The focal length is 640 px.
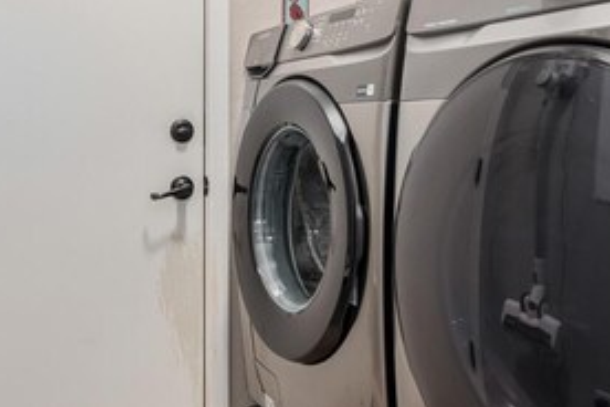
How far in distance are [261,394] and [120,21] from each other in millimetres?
1039

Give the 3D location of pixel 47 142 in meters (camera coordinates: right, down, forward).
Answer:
(-0.67, -0.16, 1.68)

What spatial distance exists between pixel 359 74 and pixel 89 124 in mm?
881

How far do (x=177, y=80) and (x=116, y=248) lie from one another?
491 mm

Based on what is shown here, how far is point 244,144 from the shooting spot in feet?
5.18

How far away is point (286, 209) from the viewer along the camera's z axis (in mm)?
1571

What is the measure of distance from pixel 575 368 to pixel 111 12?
1.45 meters

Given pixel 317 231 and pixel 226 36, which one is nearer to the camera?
pixel 317 231

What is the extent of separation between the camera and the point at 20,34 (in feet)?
5.30

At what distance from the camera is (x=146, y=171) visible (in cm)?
181

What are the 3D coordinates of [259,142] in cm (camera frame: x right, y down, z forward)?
(-10, -15, 150)

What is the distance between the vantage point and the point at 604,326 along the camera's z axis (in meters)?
0.70

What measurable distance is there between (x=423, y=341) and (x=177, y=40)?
1178 millimetres

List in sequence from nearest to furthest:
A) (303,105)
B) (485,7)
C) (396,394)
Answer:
1. (485,7)
2. (396,394)
3. (303,105)

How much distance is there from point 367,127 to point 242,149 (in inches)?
21.1

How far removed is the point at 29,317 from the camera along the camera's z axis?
1.72 metres

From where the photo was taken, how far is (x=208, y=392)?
77.4 inches

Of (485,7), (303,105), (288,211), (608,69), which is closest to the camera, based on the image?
(608,69)

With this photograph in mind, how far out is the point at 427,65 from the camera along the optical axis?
99 centimetres

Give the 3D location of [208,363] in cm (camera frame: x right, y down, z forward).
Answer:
(-28, 45, 195)

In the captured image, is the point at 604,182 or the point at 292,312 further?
the point at 292,312

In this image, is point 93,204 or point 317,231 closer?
point 317,231

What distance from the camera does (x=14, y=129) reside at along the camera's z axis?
164 cm
